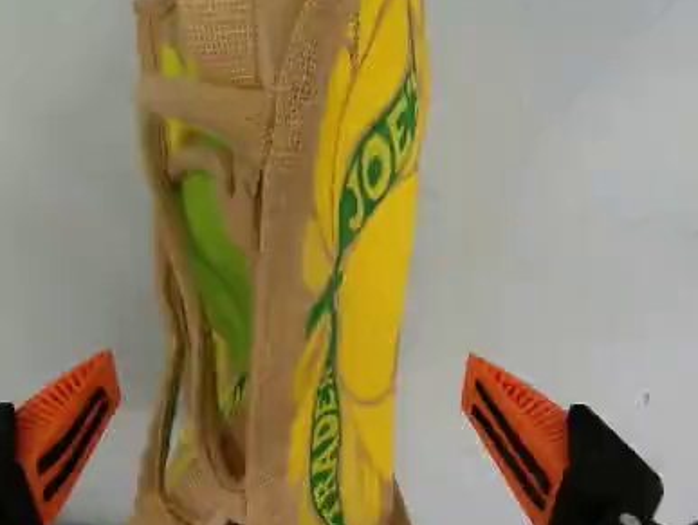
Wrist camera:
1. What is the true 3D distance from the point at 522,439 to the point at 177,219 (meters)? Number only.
0.28
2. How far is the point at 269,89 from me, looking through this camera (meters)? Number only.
0.11
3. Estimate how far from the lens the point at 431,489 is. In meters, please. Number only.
0.54
